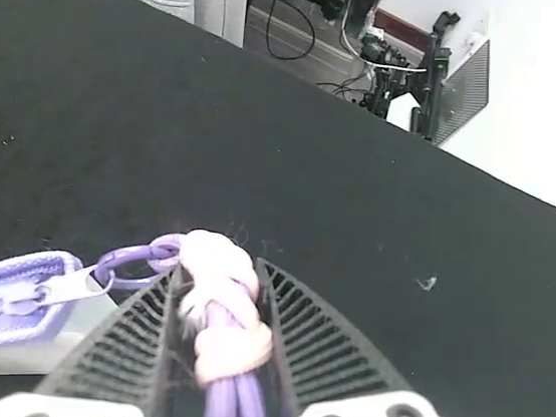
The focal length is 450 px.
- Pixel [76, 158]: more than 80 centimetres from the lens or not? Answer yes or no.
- no
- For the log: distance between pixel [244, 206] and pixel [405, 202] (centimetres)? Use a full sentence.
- The real-world distance between pixel [244, 206] and pixel [405, 202] is approximately 16.8 centimetres.
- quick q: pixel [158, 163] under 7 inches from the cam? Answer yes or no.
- no
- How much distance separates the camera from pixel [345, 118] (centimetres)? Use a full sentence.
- The camera is separated from pixel [345, 118] by 48.5 centimetres.
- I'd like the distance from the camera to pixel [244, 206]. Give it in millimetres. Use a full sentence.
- Pixel [244, 206] sits 407 millimetres from the camera.
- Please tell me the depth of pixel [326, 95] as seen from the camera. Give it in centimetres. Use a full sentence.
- From where the picture was taken, pixel [326, 95] is about 49.1 centimetres away.
